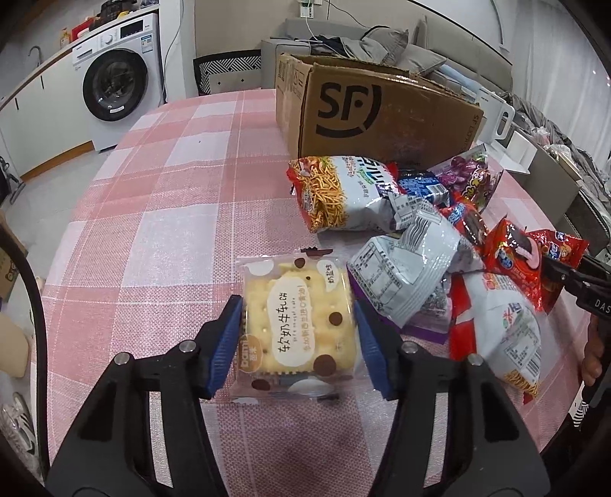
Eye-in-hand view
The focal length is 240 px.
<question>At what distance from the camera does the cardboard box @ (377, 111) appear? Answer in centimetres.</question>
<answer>16.5 centimetres</answer>
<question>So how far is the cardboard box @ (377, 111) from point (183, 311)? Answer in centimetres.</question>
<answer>20.6 centimetres</answer>
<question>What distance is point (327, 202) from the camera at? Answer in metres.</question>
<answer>0.148 metres</answer>
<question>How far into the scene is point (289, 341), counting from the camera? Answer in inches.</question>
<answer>4.0 inches</answer>
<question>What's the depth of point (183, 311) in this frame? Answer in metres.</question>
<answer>0.127 metres</answer>
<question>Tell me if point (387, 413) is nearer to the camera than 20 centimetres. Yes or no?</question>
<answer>Yes</answer>
